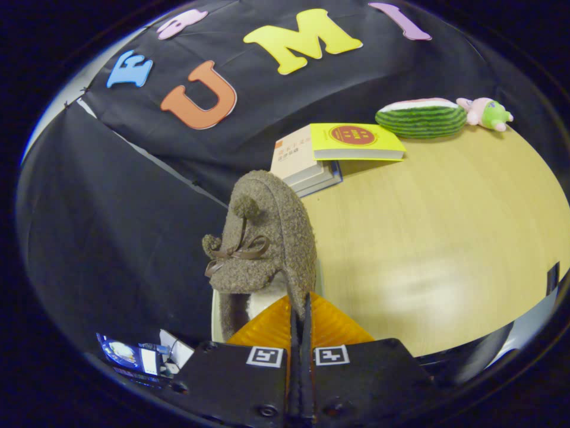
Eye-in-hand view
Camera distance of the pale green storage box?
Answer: I can't answer that: there isn't a pale green storage box in the photo.
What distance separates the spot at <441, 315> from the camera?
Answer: 0.225 m or so.
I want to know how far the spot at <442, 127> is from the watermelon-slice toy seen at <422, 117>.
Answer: About 0.068 m.
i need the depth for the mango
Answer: I can't tell, because I don't see any mango.
